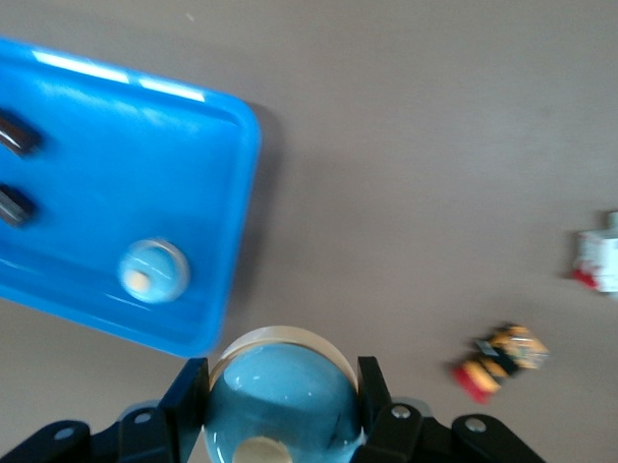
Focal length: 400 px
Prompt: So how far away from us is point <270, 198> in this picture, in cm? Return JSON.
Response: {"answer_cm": 38.7}

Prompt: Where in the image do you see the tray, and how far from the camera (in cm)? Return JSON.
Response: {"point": [224, 289], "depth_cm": 37.9}

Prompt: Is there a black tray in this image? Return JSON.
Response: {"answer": false}

